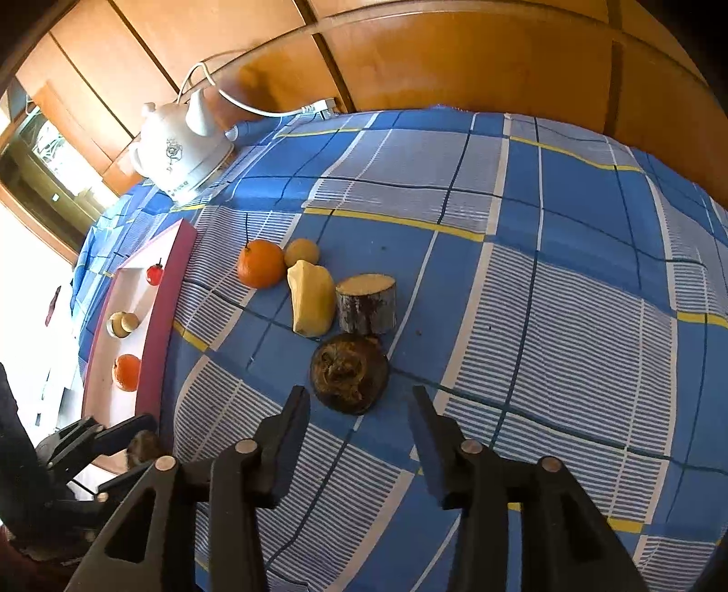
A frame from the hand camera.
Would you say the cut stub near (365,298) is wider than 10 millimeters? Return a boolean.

True

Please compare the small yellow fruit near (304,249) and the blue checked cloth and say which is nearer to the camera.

Measured from the camera, the closer of the small yellow fruit near (304,249) and the blue checked cloth is the blue checked cloth.

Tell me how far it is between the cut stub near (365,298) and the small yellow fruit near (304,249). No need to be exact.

Measured in 3D, the distance from the cut stub near (365,298) to the small yellow fruit near (304,249) is 81 millimeters.

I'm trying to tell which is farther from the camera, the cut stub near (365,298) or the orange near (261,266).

From the camera's viewpoint, the farther of the cut stub near (365,298) and the orange near (261,266) is the orange.

